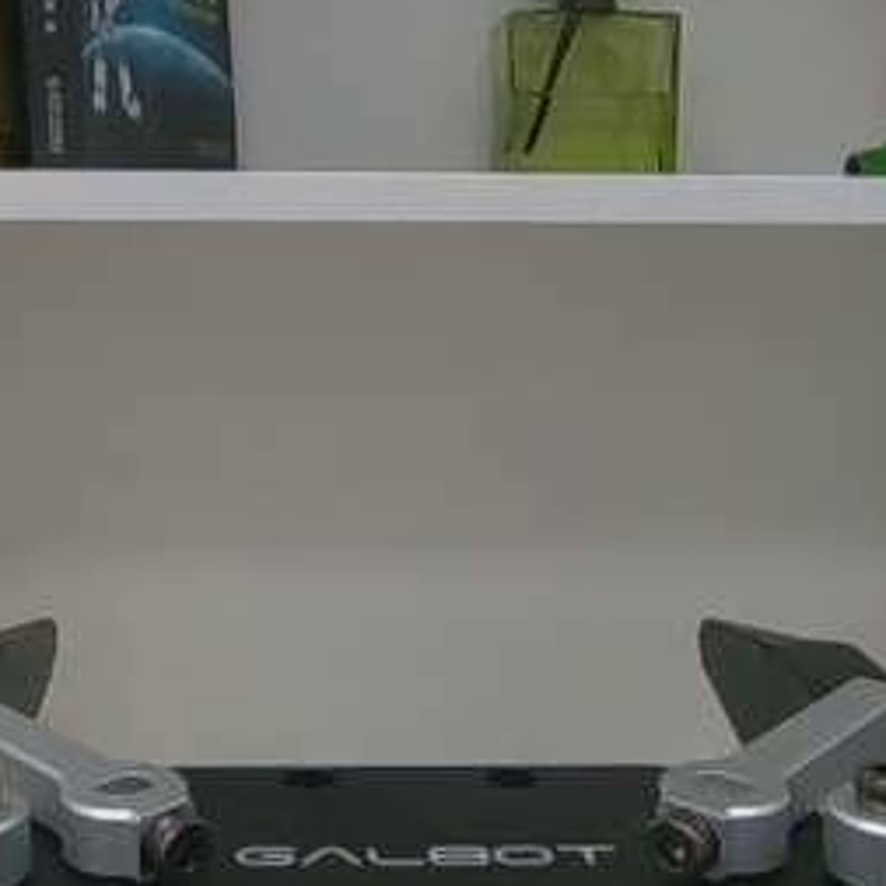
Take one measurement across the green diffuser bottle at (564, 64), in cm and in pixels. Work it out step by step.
Actual size ≈ 9.3 cm
Edge pixels: (499, 64), (677, 64)
Size in pixels = 677 - 499 = 178 px
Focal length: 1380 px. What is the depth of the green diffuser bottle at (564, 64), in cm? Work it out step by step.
Depth = focal length × actual size / size in pixels = 1380 × 9.3 / 178 = 72.1 cm
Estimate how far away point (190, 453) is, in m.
0.758
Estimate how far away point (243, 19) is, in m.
0.734
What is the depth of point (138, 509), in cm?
75.9
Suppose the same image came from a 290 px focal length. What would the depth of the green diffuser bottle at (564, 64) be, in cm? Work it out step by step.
Depth = focal length × actual size / size in pixels = 290 × 9.3 / 178 = 15.2 cm
